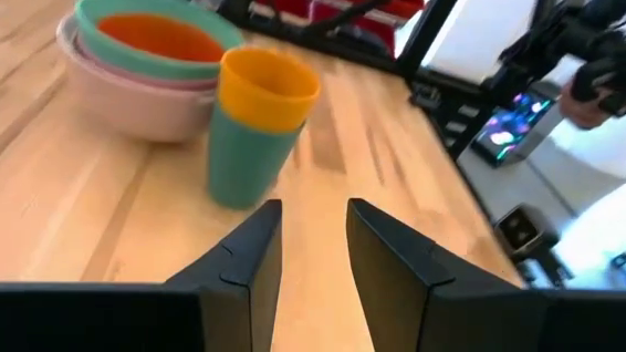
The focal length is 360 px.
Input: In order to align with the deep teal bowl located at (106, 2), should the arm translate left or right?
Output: left
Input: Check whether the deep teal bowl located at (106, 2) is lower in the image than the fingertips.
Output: no
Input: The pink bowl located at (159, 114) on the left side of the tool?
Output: yes
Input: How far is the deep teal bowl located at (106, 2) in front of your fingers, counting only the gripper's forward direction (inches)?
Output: 10.9 in
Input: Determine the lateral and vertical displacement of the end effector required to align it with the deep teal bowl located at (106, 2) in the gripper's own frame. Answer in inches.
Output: left: 6.9 in, then up: 3.1 in
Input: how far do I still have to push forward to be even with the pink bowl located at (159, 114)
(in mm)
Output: 207 mm
